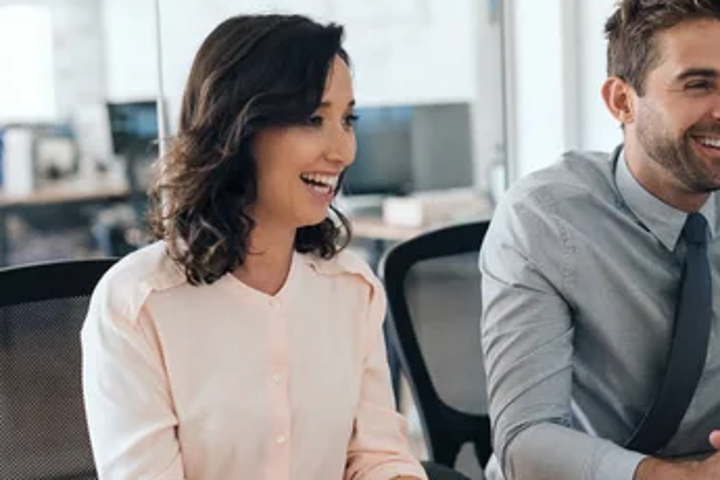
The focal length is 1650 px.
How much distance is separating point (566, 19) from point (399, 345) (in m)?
1.46

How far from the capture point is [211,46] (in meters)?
2.02

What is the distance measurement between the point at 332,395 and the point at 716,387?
2.30ft

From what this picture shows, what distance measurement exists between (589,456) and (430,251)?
2.65 feet

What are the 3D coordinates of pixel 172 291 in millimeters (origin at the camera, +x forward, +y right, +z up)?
(1948, -221, -60)

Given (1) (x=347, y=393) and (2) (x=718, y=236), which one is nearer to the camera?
(1) (x=347, y=393)

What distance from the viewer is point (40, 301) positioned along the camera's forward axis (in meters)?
2.31

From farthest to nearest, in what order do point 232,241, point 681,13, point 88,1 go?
point 88,1 > point 681,13 > point 232,241

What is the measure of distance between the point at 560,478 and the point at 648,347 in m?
0.39

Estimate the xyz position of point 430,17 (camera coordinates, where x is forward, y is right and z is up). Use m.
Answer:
(4.62, 0.20, 0.62)

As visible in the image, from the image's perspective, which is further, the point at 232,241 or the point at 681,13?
the point at 681,13

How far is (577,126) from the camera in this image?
400 cm

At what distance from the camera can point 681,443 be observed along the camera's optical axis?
245 cm

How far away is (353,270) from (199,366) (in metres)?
0.27

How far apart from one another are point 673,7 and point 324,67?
678mm

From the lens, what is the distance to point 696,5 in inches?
95.1

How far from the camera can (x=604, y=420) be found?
2.44m

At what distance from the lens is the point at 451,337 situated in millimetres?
2869

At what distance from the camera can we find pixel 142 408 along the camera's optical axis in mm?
1905

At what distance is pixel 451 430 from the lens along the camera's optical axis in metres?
2.76

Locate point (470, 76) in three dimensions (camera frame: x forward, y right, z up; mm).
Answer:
(4585, 308, 455)

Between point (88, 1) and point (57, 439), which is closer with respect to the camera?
point (57, 439)

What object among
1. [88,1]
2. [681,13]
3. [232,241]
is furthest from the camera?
[88,1]
